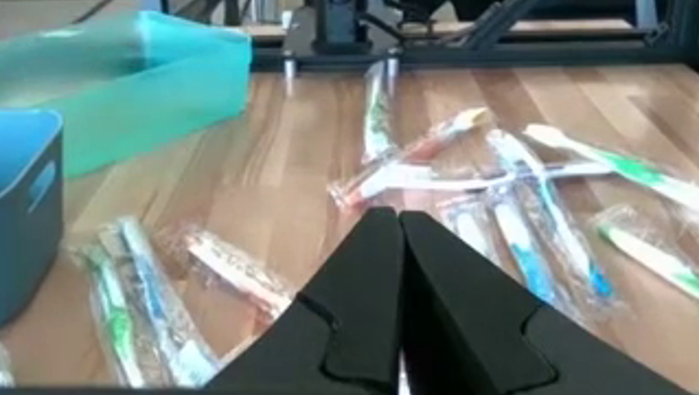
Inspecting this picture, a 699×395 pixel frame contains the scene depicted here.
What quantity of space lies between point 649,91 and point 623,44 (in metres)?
0.096

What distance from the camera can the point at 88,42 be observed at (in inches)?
28.51

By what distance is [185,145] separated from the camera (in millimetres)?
593

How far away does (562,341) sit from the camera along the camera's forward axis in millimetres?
69

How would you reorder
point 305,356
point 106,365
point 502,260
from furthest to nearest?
point 502,260 > point 106,365 > point 305,356

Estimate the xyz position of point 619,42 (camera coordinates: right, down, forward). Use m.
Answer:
(0.290, -0.167, 0.759)

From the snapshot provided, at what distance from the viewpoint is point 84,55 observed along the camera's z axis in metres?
0.723

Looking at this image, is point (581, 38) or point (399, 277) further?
point (581, 38)

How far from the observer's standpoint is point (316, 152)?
0.574 meters

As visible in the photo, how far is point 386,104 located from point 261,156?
150mm

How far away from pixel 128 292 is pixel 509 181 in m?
0.266

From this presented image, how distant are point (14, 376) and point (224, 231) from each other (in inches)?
6.21

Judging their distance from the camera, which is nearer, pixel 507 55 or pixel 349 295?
pixel 349 295

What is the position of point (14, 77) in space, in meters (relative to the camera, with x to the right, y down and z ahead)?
(-0.325, -0.116, 0.669)

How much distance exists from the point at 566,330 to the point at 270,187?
45.8 cm

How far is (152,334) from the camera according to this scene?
1.217ft

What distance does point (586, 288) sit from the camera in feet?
1.324

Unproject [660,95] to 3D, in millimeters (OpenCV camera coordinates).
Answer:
(294, -97, 672)

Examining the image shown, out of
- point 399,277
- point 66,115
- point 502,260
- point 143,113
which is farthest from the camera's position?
point 143,113

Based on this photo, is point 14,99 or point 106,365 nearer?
point 106,365

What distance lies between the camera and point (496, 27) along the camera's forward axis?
74.7cm

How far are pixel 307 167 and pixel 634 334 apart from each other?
0.880 ft

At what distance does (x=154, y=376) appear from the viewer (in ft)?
1.116
